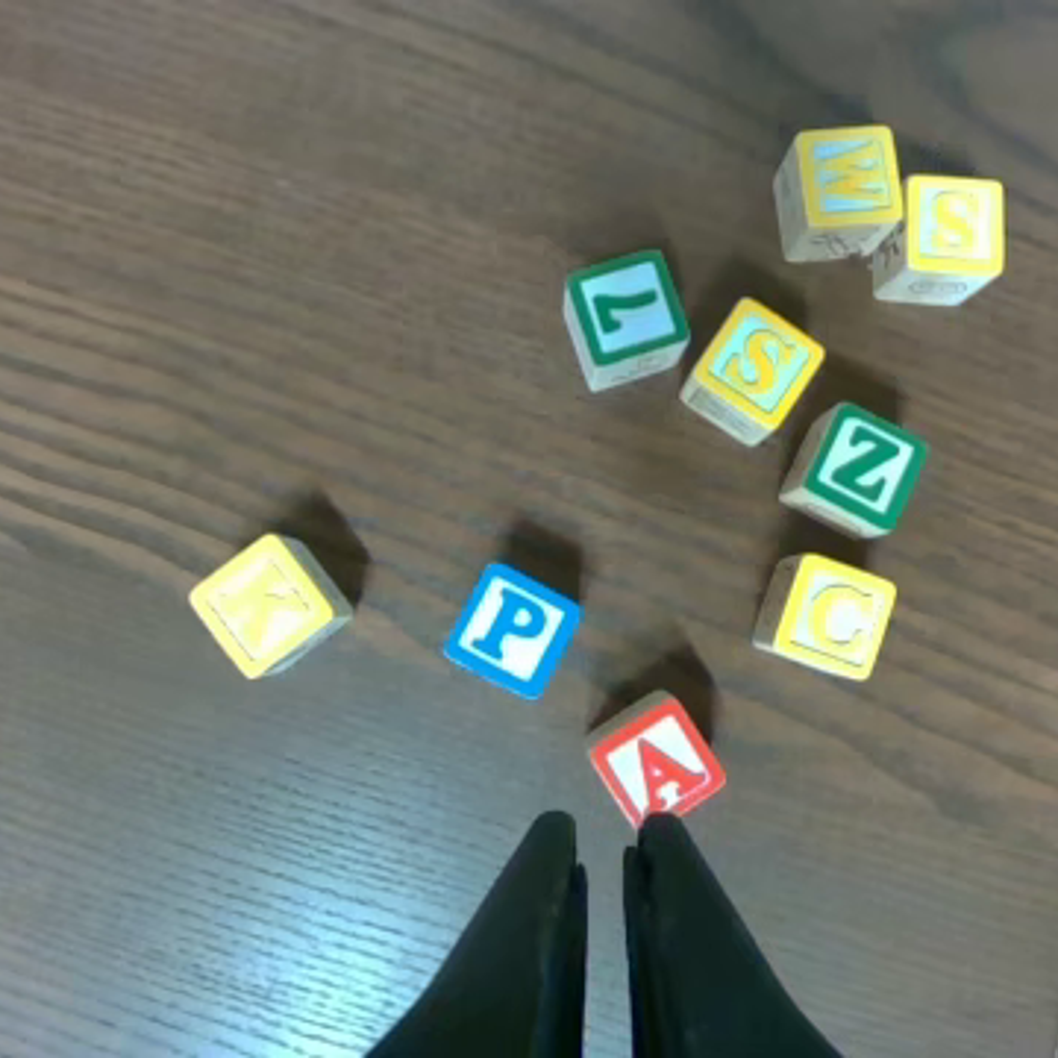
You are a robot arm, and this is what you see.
> Looking at the gripper camera image, is the yellow cube at pixel x=830, y=603 narrower than 50 mm? (yes/no)
yes
> What is the camera-frame offset (left/right, up/down, forward/back) of the yellow cube at pixel x=830, y=603 relative to the green cube at pixel x=856, y=471?
left: 9 mm / down: 38 mm / back: 4 mm
> Check this for me: is the green cube at pixel x=856, y=471 narrower than 20 mm? (yes/no)
no
